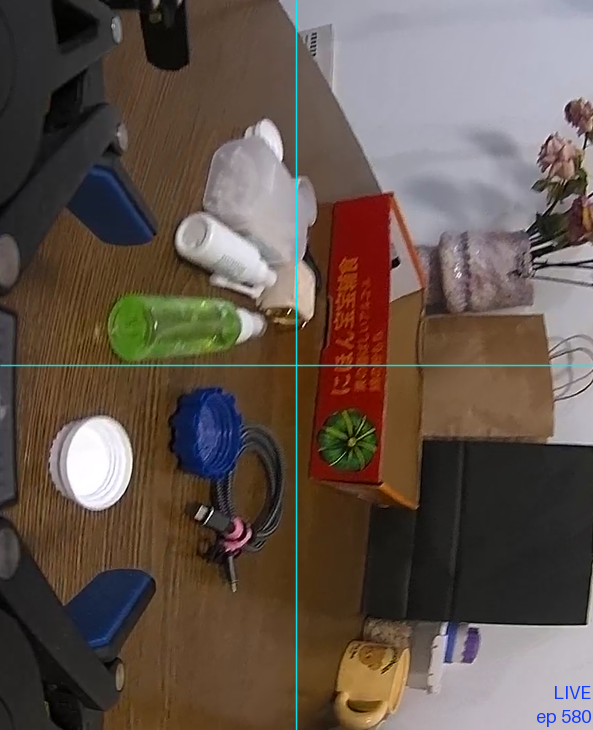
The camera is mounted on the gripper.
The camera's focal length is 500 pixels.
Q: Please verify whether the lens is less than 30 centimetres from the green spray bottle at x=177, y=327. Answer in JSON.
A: {"answer": true}
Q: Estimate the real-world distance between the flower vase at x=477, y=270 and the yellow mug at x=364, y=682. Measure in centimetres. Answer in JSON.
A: {"answer_cm": 61.6}
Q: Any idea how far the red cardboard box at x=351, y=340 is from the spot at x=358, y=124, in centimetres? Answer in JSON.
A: {"answer_cm": 80.3}
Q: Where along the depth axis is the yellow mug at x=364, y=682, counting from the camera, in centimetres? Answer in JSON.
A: {"answer_cm": 53.6}
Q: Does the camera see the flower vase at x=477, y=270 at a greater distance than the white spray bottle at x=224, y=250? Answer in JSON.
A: {"answer": true}
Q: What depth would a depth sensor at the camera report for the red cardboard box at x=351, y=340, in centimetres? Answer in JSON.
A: {"answer_cm": 50.3}
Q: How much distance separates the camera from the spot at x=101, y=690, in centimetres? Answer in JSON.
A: {"answer_cm": 7.0}
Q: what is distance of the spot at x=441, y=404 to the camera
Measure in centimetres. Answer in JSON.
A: {"answer_cm": 74.2}
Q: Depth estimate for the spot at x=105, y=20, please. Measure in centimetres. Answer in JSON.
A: {"answer_cm": 7.2}
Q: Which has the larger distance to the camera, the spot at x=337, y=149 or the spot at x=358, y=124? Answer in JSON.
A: {"answer": "spot at x=358, y=124"}
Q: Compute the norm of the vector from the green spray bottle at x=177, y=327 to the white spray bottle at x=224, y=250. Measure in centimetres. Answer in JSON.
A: {"answer_cm": 7.4}
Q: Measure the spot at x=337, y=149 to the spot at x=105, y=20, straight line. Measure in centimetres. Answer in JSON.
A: {"answer_cm": 59.2}
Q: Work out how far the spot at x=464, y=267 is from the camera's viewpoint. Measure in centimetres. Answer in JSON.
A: {"answer_cm": 74.2}
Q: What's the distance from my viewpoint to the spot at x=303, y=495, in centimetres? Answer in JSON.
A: {"answer_cm": 46.4}
